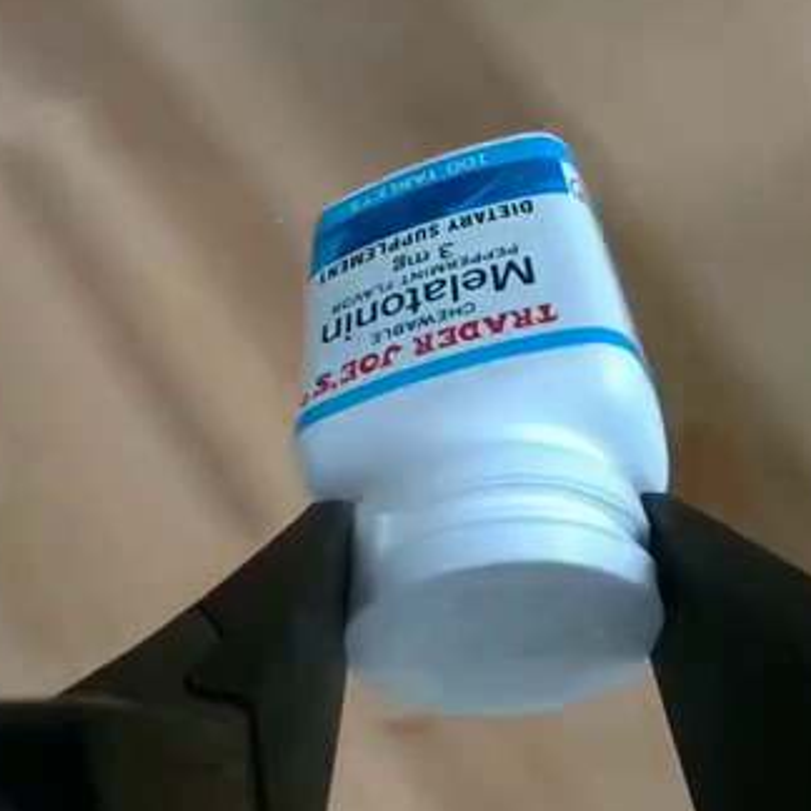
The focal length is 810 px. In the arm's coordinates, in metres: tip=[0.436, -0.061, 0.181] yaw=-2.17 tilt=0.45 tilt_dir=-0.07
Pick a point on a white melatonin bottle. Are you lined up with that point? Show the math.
White melatonin bottle: at (464, 354)
Going straight down, the gripper lands at: (499, 529)
Offset right in the picture ≈ -0.004 m
Offset up in the picture ≈ 0.023 m
Picture right, in the arm's axes = (cos(yaw), sin(yaw)) = (cos(-2.17), sin(-2.17)) = (-0.564, -0.826)
Picture up, in the arm's axes = (-sin(yaw), cos(yaw)) = (0.826, -0.564)
Move = offset right × picture right + offset up × picture up = -0.004 × (-0.564, -0.826) + 0.023 × (0.826, -0.564) = (0.021, -0.010) m
Target = tip + move = (0.436, -0.061) + (0.021, -0.010) = (0.457, -0.071) m
Length of the move = √(0.021² + (-0.010)²) = 0.023 m
Lined up (within 0.02 m)? 0.023 ≥ 0.02, so no
